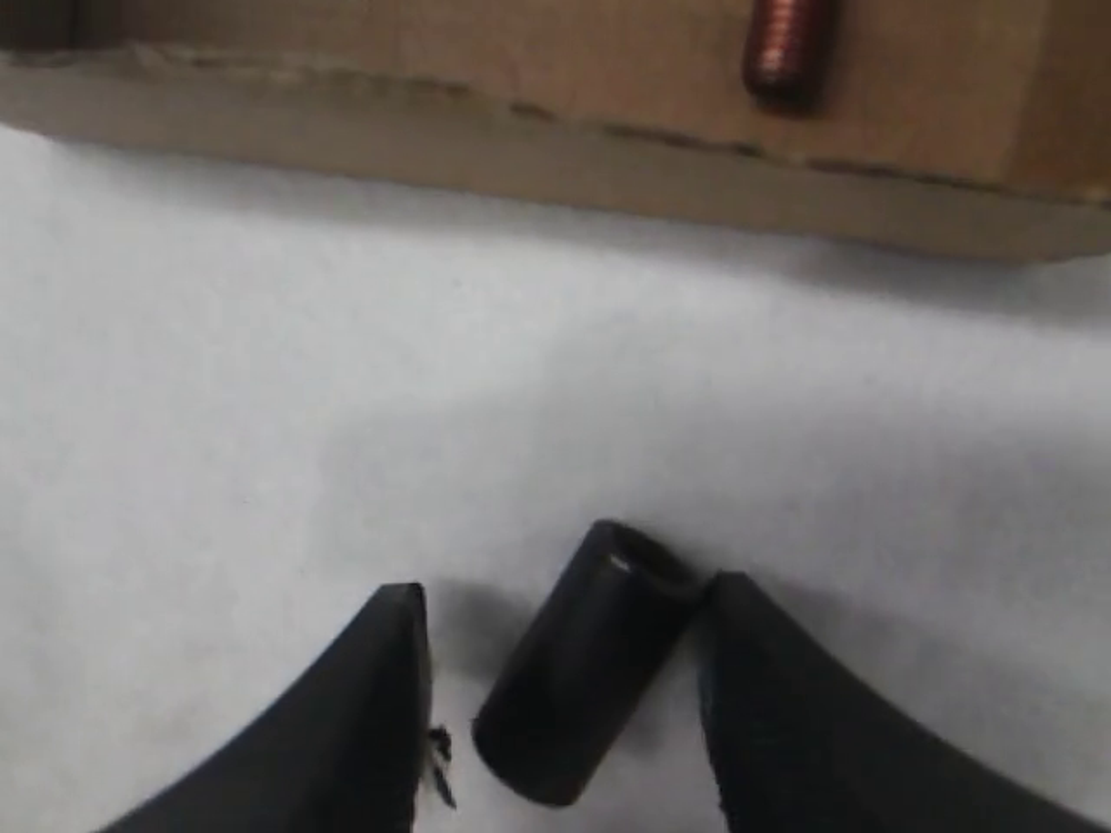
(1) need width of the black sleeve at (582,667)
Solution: 0.017 meters
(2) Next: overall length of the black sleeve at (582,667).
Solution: 0.038 meters
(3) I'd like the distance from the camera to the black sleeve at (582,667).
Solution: 0.111 meters
